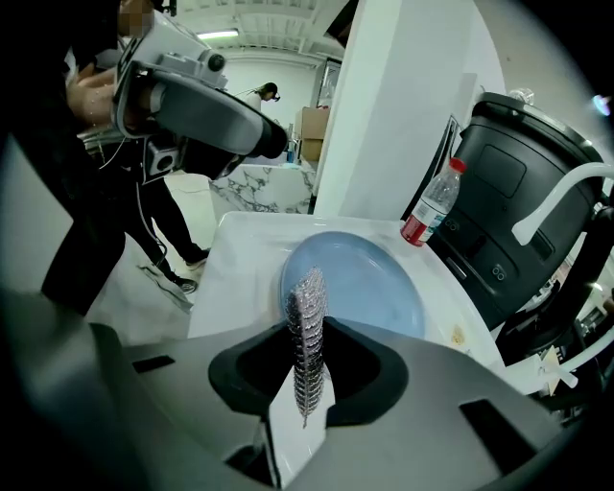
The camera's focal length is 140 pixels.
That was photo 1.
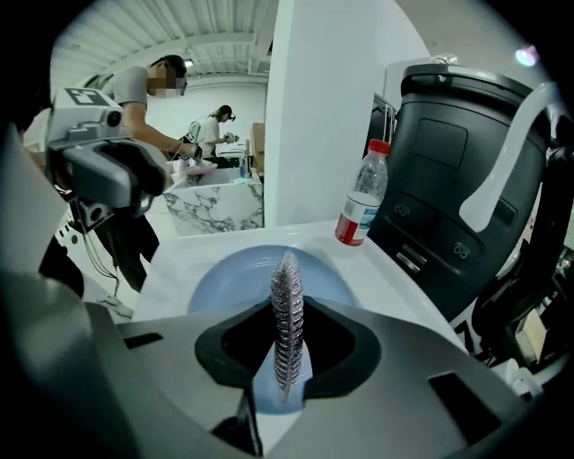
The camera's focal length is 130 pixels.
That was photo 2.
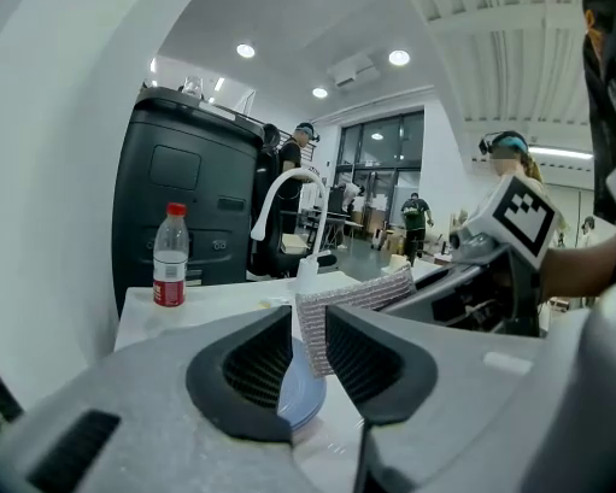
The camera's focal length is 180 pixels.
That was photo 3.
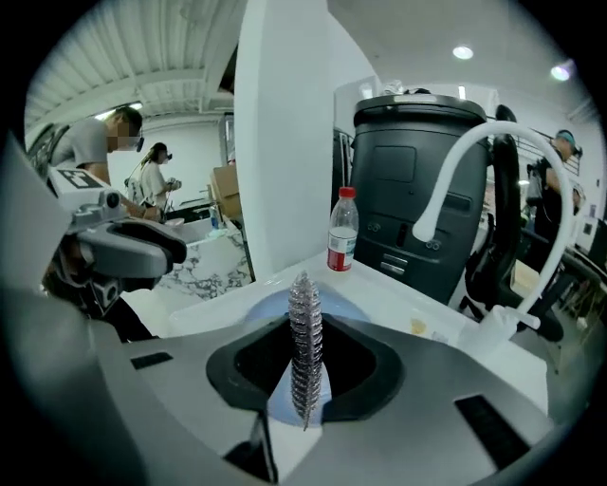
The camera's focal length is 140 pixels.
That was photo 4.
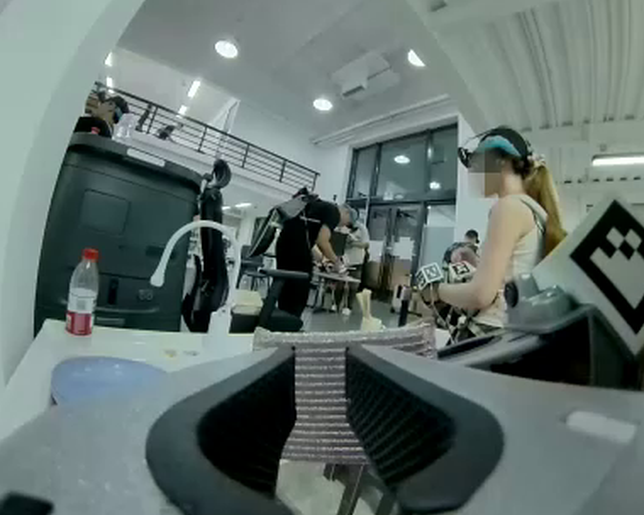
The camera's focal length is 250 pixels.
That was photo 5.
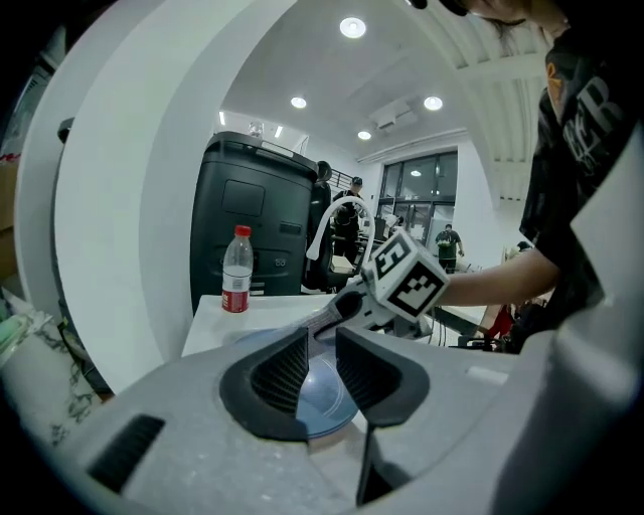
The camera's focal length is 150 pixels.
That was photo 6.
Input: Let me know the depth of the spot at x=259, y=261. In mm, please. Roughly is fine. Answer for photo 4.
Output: The spot at x=259, y=261 sits 481 mm from the camera.
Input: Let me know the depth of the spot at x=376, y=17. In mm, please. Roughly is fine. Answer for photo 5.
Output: The distance from the camera to the spot at x=376, y=17 is 3043 mm.
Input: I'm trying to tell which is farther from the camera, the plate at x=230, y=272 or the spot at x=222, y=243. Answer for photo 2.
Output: Given the plate at x=230, y=272 and the spot at x=222, y=243, the farther one from the lens is the spot at x=222, y=243.
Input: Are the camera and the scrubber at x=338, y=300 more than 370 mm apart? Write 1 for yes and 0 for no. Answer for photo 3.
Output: 0
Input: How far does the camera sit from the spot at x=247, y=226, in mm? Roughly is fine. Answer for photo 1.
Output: From the lens, the spot at x=247, y=226 is about 261 mm away.
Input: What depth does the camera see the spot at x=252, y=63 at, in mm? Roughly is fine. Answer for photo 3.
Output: The spot at x=252, y=63 lies at roughly 3405 mm from the camera.
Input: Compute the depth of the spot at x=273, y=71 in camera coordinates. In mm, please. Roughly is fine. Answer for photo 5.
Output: The distance from the camera to the spot at x=273, y=71 comes out to 4795 mm.
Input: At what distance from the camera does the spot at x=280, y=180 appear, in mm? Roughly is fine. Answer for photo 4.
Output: By my estimate, the spot at x=280, y=180 is 330 mm from the camera.
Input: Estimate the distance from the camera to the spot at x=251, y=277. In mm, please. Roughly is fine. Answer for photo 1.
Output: The spot at x=251, y=277 lies at roughly 201 mm from the camera.
